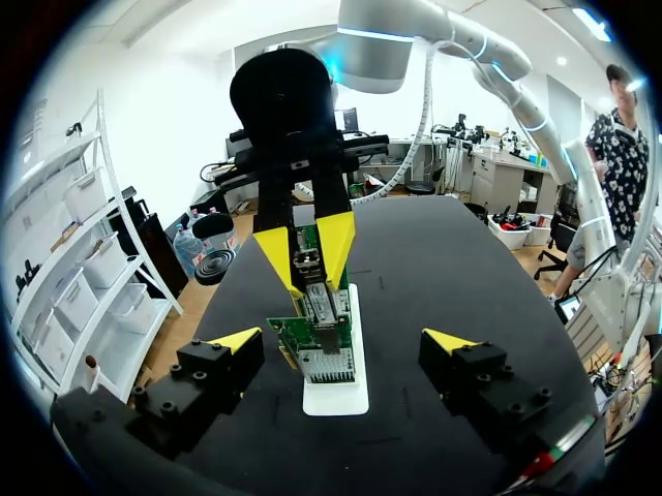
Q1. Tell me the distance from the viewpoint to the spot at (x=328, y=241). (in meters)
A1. roughly 0.14 m

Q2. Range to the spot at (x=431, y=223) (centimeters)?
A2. roughly 55 cm

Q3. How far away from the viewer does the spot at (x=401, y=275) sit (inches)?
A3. roughly 16 in

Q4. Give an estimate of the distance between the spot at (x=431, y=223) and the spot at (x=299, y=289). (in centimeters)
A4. roughly 51 cm

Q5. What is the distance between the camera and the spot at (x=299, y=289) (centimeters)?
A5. roughly 13 cm

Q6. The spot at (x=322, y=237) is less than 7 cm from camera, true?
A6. no

